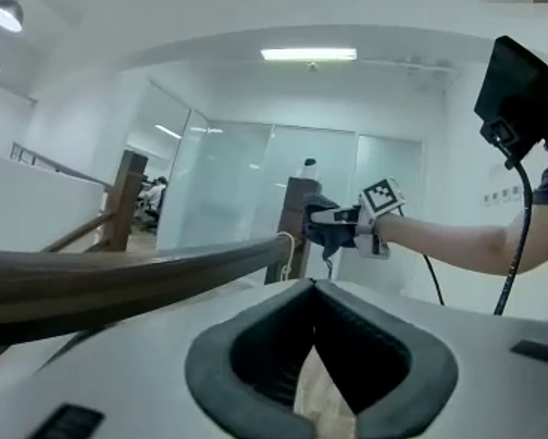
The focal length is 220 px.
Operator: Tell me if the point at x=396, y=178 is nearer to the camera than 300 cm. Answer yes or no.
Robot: Yes.
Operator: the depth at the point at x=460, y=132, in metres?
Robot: 1.706
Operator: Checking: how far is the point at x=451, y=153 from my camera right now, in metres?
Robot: 1.927
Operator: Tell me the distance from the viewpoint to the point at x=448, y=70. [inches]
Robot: 67.8
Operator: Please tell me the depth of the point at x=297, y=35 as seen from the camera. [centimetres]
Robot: 103.9
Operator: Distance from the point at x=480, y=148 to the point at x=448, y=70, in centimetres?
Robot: 123.6
